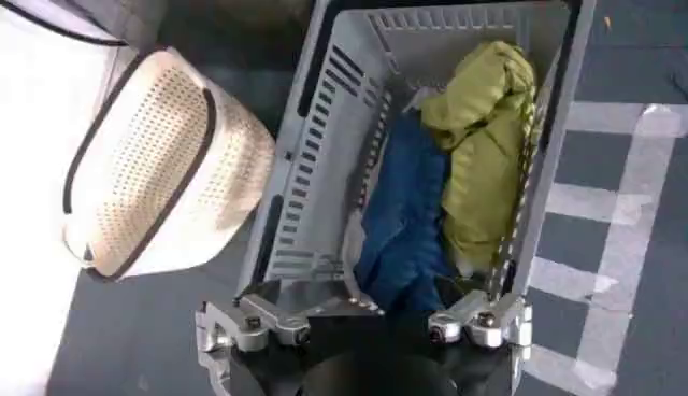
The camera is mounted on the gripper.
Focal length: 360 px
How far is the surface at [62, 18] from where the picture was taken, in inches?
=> 27.1 in.
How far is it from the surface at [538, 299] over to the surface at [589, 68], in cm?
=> 41.0 cm.
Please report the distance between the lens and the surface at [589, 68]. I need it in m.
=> 0.614 m.
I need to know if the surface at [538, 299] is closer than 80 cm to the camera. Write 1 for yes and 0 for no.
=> 1
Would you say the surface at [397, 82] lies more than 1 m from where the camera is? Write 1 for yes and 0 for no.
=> 0
